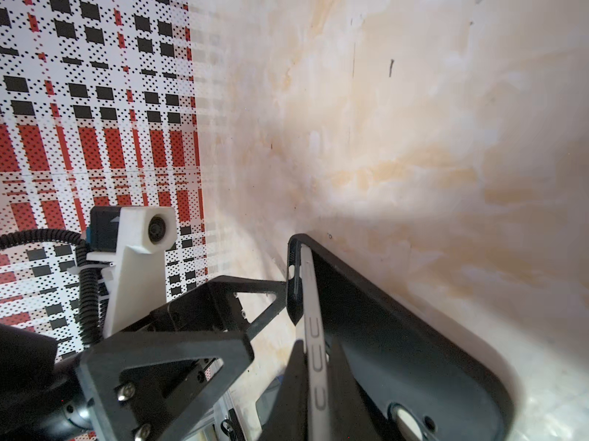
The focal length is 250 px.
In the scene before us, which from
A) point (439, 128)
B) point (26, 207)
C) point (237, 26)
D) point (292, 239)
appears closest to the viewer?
point (439, 128)

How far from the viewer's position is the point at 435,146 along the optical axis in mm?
96

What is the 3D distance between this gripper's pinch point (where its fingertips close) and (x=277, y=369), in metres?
0.219

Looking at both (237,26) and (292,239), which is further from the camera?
(237,26)

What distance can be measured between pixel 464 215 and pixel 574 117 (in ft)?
0.129

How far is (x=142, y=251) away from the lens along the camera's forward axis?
0.600 feet

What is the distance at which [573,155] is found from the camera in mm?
63

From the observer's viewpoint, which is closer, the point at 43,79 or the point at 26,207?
the point at 43,79

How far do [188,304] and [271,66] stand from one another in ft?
0.638

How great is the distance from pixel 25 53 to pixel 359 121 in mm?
532

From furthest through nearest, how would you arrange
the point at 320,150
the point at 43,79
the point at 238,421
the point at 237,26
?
the point at 238,421, the point at 43,79, the point at 237,26, the point at 320,150

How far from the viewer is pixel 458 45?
8.3cm

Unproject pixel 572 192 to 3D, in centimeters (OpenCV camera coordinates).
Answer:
(7.9, -0.7, 6.4)

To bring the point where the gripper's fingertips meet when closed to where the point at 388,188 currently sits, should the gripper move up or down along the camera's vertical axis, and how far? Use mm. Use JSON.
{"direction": "up", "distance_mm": 63}

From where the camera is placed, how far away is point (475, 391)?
0.288ft

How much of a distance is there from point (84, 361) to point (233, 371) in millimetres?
71

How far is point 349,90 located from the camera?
0.131 meters

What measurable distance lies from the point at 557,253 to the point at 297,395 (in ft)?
0.280

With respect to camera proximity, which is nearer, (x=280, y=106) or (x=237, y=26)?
(x=280, y=106)

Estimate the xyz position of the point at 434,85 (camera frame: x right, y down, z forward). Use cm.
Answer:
(5.5, -5.0, 9.3)

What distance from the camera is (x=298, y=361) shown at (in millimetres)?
81

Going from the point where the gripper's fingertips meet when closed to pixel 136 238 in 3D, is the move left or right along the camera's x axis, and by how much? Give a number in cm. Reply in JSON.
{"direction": "left", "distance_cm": 11.4}

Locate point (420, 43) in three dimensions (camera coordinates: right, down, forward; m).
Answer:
(0.051, -0.067, 0.095)

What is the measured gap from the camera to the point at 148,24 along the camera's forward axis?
443 millimetres

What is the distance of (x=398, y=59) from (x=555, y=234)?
0.279 ft

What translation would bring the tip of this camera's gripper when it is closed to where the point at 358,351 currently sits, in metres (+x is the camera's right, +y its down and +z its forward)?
(0.032, 0.023, 0.049)

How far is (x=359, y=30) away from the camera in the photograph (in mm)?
120
